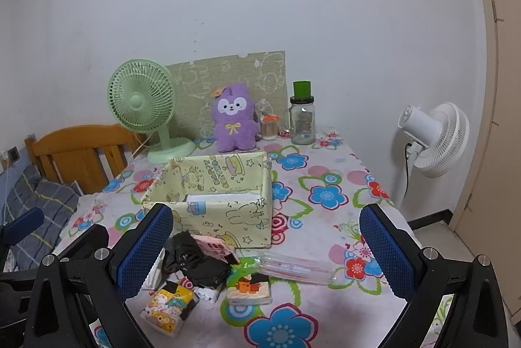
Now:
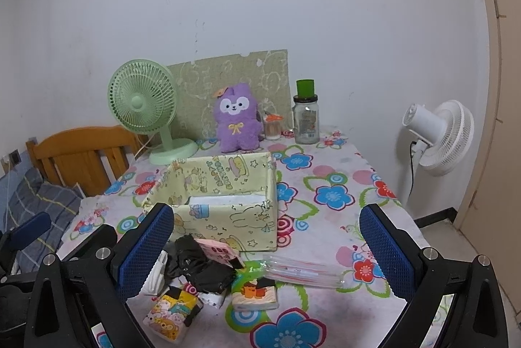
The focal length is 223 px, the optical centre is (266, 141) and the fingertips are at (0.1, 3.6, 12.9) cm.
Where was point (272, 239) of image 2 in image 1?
[266, 236]
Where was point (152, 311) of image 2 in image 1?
[150, 305]
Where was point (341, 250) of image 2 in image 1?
[334, 248]
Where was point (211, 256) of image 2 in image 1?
[207, 252]
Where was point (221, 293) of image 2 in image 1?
[216, 288]
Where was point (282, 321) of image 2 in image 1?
[275, 316]
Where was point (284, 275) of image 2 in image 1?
[278, 271]
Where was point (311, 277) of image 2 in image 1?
[304, 273]
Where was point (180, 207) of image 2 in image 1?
[177, 204]
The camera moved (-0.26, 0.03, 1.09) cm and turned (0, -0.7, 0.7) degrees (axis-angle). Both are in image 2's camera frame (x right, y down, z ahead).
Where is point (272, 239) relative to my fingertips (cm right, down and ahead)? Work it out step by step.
Same point in image 1: (266, 236)
Lens distortion: small
With the camera's turn undone = (266, 236) rotated by (0, 0.7, -0.7) degrees = (270, 236)
Disparity in y = 236 − 239 = -3 px, too small to triangulate
Depth ≈ 29.9 cm
Right of the camera ≈ 0.8 cm
Down from the camera ≈ 14.0 cm
From the fingertips = (right, down, depth) − fingertips = (0.8, 14.0, 29.9) − (0.1, 3.6, 12.9) = (0.7, 10.4, 17.0) cm
Between the fingers? no
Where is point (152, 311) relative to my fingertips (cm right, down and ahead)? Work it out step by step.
Same point in image 1: (150, 305)
Lens distortion: too large to triangulate
Depth ≈ 18.7 cm
Right of the camera ≈ -14.0 cm
Down from the camera ≈ 20.8 cm
From the fingertips = (right, down, depth) − fingertips = (-14.0, 20.8, 18.7) − (0.1, 3.6, 12.9) = (-14.1, 17.2, 5.8) cm
Between the fingers? no
